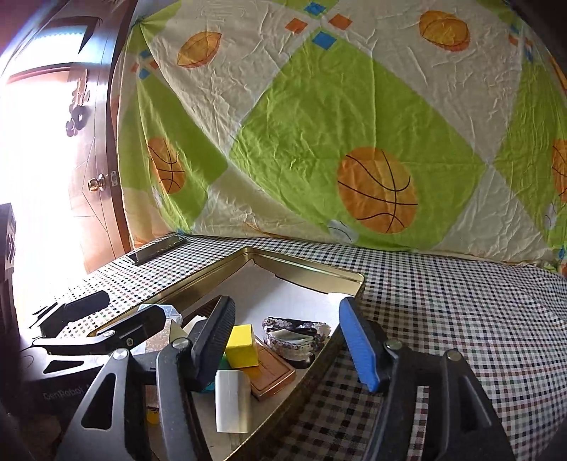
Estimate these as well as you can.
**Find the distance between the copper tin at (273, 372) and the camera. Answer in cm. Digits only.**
16.2

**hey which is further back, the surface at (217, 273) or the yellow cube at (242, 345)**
surface at (217, 273)

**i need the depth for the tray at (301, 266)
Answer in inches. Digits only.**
12.0

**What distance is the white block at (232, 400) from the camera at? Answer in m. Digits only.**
0.112

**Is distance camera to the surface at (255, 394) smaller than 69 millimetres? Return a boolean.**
false

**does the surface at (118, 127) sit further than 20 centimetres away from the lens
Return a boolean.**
true

